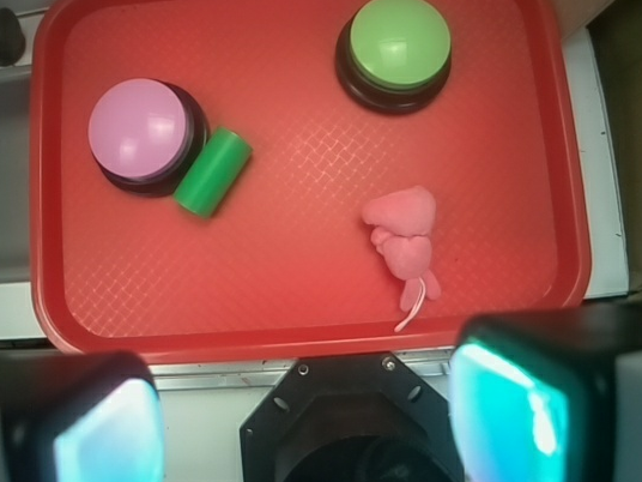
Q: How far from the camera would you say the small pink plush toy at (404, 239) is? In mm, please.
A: 267 mm.
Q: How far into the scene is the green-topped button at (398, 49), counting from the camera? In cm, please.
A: 27.3 cm.
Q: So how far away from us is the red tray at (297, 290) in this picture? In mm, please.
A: 290 mm.
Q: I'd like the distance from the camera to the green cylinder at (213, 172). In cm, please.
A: 26.7 cm.
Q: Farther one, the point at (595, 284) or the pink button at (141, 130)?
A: The point at (595, 284).
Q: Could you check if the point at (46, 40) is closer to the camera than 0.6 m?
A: Yes.
